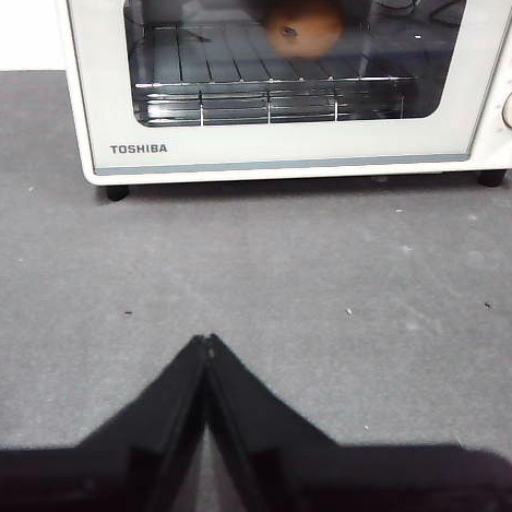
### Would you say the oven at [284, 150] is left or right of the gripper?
Right

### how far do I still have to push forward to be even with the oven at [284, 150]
273 mm

